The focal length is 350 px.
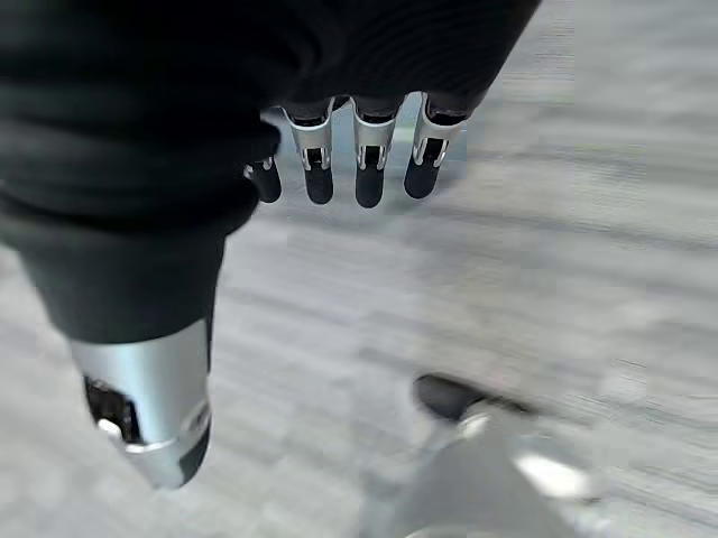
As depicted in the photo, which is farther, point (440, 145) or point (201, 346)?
point (440, 145)

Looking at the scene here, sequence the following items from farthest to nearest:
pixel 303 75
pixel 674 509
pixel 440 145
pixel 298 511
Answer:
pixel 298 511 → pixel 674 509 → pixel 440 145 → pixel 303 75

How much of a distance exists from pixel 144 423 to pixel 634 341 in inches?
26.39

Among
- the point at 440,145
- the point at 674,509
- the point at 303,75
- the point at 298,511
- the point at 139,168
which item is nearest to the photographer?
the point at 139,168

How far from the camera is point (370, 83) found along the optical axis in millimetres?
84

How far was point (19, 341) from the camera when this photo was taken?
101.5cm

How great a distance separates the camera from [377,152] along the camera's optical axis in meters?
0.165

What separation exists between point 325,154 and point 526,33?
2.682 feet

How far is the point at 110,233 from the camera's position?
52 mm

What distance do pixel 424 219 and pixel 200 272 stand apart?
0.638m

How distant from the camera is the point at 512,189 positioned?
0.639 meters

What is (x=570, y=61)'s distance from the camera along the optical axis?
678 mm

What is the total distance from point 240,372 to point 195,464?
2.226 feet

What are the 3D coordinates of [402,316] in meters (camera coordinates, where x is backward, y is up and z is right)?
(-0.638, -0.054, 0.108)

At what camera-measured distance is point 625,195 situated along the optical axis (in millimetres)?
586

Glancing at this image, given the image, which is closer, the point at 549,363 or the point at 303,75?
the point at 303,75

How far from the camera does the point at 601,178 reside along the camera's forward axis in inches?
23.71

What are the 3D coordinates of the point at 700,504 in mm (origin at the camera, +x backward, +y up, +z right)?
(-476, -298, 489)

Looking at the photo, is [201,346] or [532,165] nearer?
[201,346]

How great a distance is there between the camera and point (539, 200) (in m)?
0.622

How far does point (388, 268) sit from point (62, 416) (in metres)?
0.889

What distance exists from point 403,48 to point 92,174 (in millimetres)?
63

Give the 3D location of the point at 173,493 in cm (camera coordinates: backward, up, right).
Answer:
(-73.3, -42.3, -34.4)
